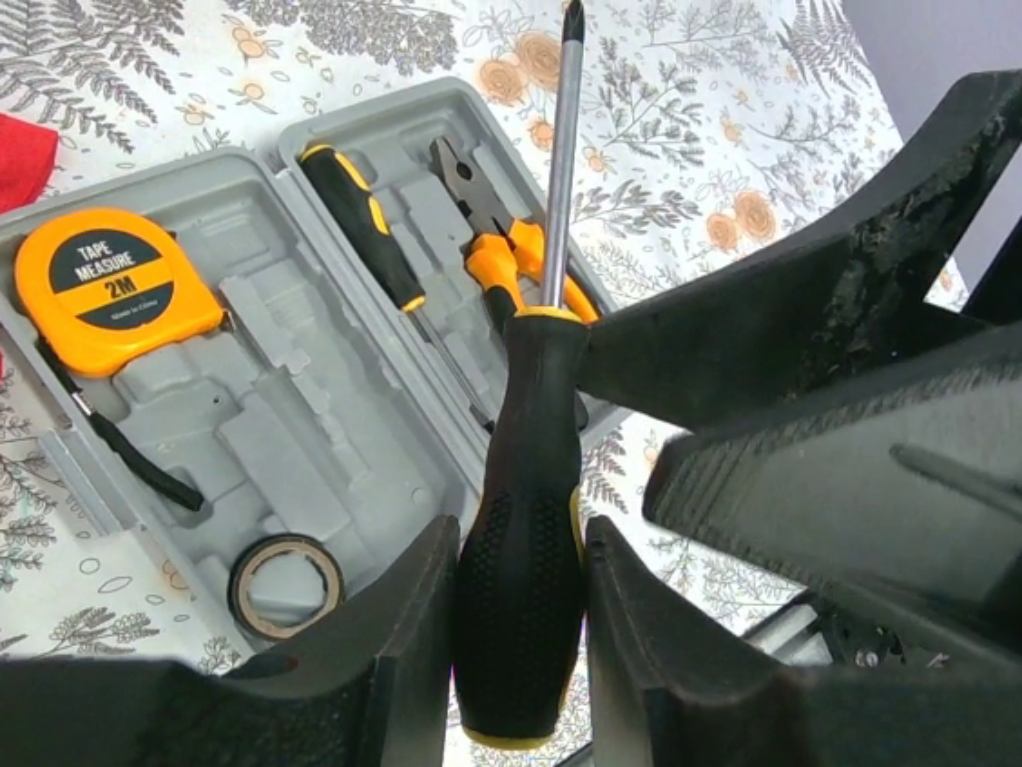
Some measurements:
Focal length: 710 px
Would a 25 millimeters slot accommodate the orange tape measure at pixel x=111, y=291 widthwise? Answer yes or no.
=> No.
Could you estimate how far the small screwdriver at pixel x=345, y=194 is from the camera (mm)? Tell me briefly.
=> 316 millimeters from the camera.
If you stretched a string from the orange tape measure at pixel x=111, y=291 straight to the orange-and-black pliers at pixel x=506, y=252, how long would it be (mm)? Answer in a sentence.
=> That's roughly 175 millimeters.
